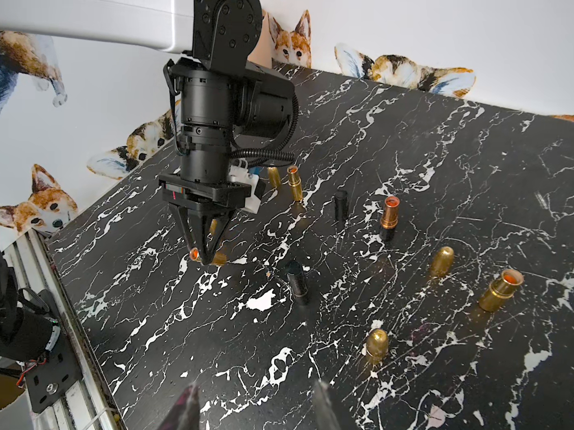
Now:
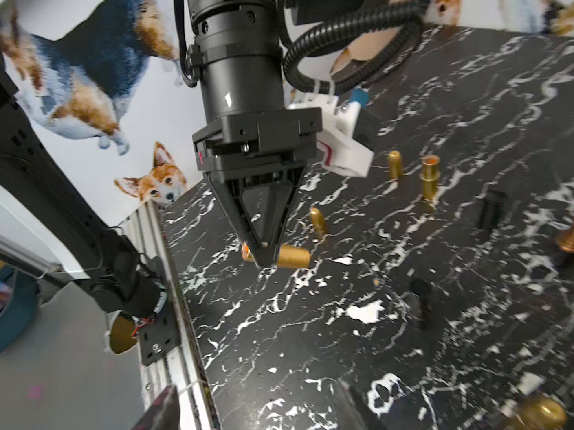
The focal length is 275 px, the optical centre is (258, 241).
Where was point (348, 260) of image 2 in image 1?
[244, 260]
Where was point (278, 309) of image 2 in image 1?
[185, 316]
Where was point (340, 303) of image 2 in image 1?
[240, 298]
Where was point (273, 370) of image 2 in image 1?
[184, 374]
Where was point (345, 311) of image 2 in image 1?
[245, 304]
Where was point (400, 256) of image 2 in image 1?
[284, 250]
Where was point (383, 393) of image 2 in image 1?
[280, 365]
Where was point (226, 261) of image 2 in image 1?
[128, 281]
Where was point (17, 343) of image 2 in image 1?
out of view
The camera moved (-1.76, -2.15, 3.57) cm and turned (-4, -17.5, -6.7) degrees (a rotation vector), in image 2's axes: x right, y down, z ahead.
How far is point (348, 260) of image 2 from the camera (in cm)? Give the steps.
Match in image 1: (244, 260)
Lens distortion: small
Corrected for the turn = (244, 260) rotated by (4, 17.5, 6.7) degrees = (328, 244)
Parallax in x = 328 − 348 = -20 px
Pixels from centre = 328 − 258 = 70 px
Depth = (focal length × move right − pixels from centre × move ahead) / parallax = (275 × (-1.76) − 70 × 3.57) / (-20) = (-484 − 249.9) / (-20) = -733.9 / (-20) = 36.7 cm
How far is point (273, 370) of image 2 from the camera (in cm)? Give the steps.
Match in image 1: (184, 374)
Lens distortion: small, but non-square pixels can throw off triangulation
Depth by eye ≈ 34.4 cm
